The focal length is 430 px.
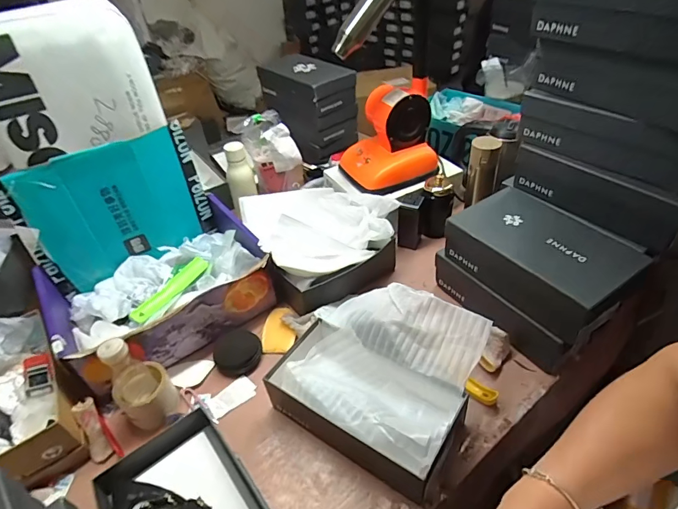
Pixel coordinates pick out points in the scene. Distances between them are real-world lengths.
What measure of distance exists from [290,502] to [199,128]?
8.360ft

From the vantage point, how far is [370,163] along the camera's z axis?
103.4 centimetres

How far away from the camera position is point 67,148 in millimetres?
799

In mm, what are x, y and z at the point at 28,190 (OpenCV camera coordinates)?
(-575, -119, 790)

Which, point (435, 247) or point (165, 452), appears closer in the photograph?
point (165, 452)

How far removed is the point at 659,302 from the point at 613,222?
0.224 meters

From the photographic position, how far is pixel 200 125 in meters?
2.728

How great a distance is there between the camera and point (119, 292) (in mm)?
891

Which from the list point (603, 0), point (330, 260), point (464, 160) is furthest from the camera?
point (464, 160)

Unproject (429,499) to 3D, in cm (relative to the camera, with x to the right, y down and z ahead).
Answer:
(13.4, 36.2, 63.0)

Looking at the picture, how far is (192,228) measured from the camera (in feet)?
3.353

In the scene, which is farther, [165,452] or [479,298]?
[479,298]

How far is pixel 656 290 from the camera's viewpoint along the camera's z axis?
82.2 centimetres

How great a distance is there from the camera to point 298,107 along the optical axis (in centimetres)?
126.4

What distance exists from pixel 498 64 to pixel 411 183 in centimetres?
65.0

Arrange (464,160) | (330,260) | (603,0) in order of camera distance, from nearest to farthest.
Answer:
(603,0) < (330,260) < (464,160)

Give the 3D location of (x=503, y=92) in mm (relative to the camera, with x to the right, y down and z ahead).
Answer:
(516, -506, 1334)

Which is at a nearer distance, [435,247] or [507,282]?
[507,282]

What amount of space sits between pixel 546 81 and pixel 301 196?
1.840 feet

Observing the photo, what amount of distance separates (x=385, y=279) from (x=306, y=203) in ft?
0.835

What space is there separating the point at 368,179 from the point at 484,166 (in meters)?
0.266

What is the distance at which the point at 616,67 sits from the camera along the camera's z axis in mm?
657

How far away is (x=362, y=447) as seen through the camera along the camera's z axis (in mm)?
622
